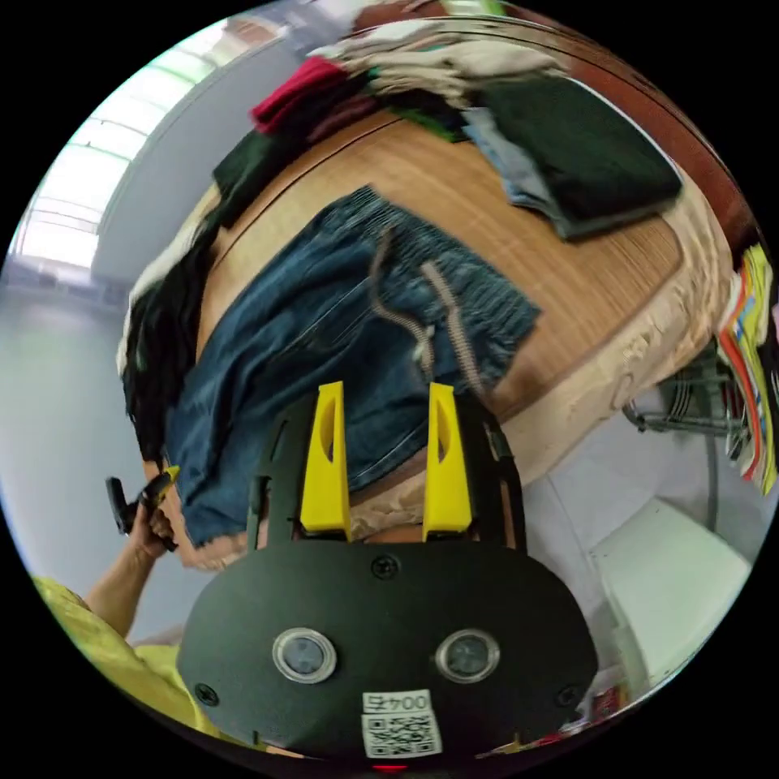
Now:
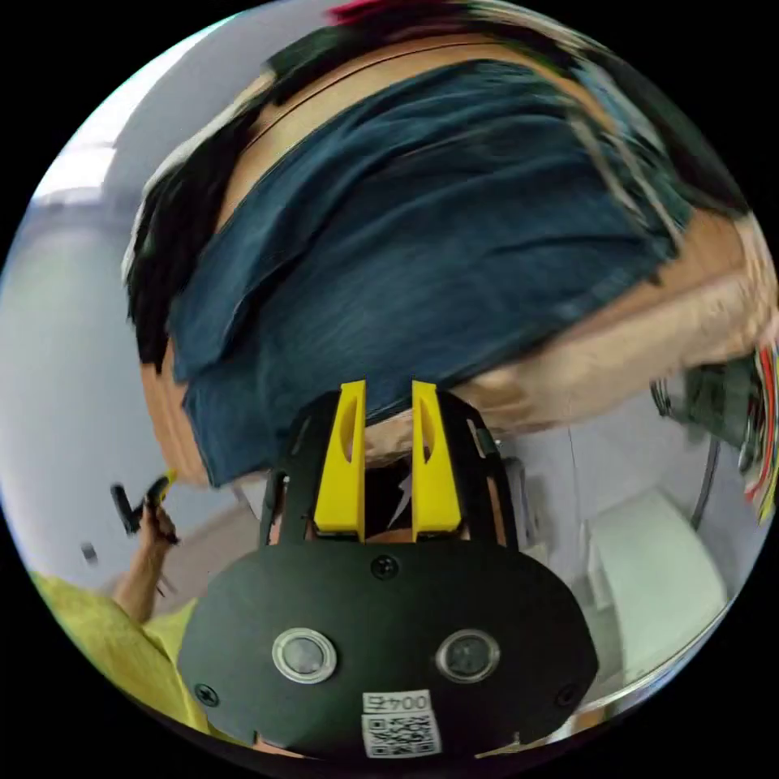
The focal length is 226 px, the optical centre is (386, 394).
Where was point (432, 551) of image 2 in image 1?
on the gripper
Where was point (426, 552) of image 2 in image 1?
on the gripper
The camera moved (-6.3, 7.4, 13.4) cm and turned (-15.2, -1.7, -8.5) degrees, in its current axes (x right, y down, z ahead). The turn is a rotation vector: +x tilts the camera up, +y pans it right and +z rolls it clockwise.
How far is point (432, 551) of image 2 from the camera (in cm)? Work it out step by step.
Match in image 1: it moves with the camera, so can't triangulate
Depth by eye ~ 4.7 cm
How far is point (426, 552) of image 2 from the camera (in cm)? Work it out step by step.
Match in image 1: it moves with the camera, so can't triangulate
Depth by eye ~ 4.7 cm
